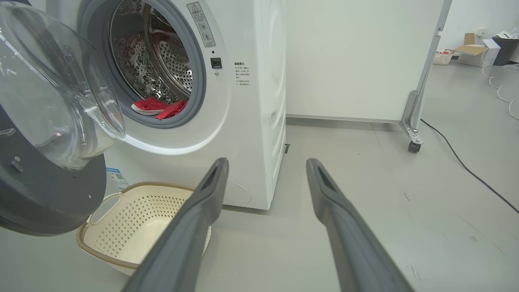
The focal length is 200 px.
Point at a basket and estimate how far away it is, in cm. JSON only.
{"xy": [118, 238], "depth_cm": 50.9}
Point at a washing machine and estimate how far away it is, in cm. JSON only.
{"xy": [191, 51], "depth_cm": 37.8}
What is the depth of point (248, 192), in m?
0.552
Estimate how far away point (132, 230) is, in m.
0.550
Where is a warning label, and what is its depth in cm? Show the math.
Pixel: (242, 74)
Edge pixels: (241, 62), (242, 85)
Apparent size = √((242 - 241)² + (85 - 62)²) = 23 px
True size ≈ 4.1 cm
Distance from the camera = focal length · true size / apparent size = 200 · 4.1 / 23 = 35.7 cm
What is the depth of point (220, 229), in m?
0.557
